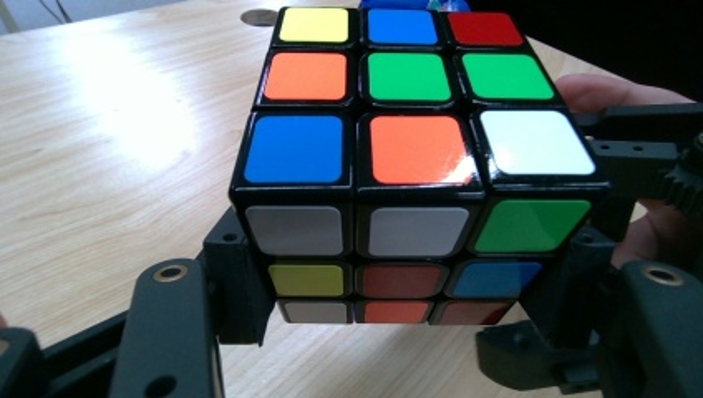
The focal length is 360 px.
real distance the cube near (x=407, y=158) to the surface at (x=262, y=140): 27 millimeters
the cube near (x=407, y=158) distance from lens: 64 millimeters
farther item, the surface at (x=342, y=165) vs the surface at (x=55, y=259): The surface at (x=55, y=259)
